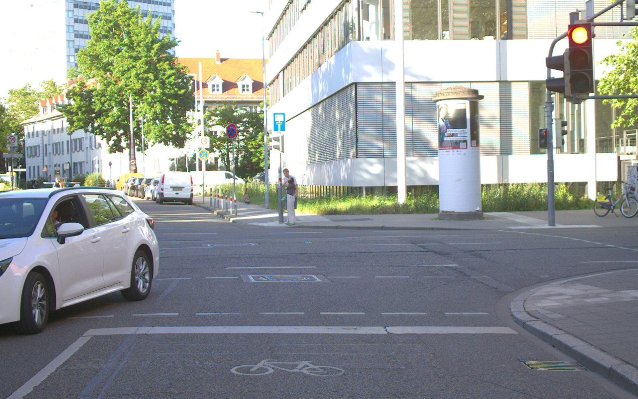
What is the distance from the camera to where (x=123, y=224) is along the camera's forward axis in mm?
13505

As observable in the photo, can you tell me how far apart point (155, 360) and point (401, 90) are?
3838 cm

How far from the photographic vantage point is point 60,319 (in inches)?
461

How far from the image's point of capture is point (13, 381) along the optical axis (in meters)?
8.85

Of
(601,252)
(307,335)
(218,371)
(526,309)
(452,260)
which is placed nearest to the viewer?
(218,371)

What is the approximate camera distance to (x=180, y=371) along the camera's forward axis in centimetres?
912

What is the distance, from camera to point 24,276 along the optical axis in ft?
36.9

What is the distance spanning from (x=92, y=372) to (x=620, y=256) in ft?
44.3

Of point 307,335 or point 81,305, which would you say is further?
point 81,305

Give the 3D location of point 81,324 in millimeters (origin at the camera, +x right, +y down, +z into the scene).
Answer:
(-2500, 1365, 12120)

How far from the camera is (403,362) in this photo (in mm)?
9700

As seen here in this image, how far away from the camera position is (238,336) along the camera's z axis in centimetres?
1099

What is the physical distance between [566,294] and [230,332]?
530cm

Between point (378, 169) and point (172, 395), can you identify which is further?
point (378, 169)

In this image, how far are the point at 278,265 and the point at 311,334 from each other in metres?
7.70

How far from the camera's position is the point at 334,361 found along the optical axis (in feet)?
31.4

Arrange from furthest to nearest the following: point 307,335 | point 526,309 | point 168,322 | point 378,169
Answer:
point 378,169
point 526,309
point 168,322
point 307,335

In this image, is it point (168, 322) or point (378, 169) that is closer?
point (168, 322)

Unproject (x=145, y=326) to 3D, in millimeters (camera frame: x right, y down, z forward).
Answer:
(-1751, 1329, 11631)

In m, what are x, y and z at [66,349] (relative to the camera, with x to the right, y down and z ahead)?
(-2.28, 1.39, 10.34)

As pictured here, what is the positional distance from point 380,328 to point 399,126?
1411 inches

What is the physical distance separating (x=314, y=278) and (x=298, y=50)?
2188 inches

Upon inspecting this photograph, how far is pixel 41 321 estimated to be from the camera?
1147 centimetres
